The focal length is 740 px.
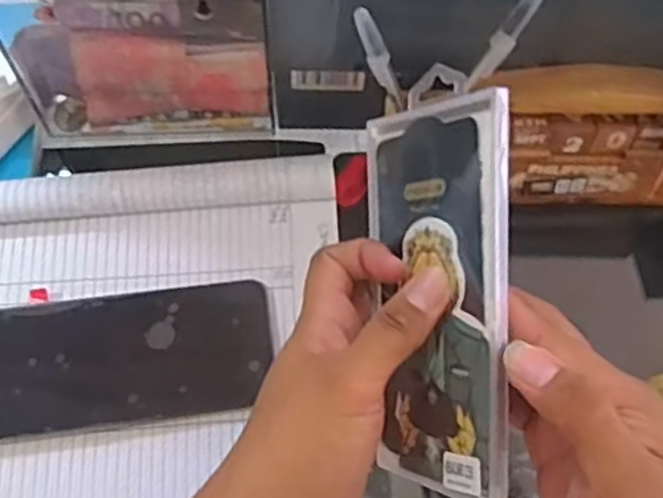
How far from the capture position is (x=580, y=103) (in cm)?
42.6

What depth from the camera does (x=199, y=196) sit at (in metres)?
0.465

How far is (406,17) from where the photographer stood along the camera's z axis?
420mm

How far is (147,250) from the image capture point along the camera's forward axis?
458 mm

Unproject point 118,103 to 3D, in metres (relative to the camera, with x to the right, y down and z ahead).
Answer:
(-0.137, -0.093, 0.477)

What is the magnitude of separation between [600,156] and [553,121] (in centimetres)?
4.1

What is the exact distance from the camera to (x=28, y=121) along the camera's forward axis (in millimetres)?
475

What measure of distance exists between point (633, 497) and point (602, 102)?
24.5 cm

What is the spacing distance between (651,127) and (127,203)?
1.066ft

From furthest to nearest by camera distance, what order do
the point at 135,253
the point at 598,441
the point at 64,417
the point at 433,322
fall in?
the point at 135,253, the point at 64,417, the point at 433,322, the point at 598,441

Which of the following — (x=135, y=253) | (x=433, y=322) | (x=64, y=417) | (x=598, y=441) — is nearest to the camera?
(x=598, y=441)

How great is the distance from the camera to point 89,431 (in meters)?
0.415

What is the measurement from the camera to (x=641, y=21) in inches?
16.07

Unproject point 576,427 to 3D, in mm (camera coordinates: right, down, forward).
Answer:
(90, 65, 268)

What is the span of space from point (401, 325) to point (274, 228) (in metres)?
0.170

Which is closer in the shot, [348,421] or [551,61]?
[348,421]

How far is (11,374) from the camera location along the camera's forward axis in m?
0.412

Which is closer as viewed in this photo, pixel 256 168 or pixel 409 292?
pixel 409 292

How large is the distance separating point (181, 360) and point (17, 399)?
0.090 metres

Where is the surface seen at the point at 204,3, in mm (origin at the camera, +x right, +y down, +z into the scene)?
(-68, -132, 397)

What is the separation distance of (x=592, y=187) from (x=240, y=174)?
225mm

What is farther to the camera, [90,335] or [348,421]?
[90,335]

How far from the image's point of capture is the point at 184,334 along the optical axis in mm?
431
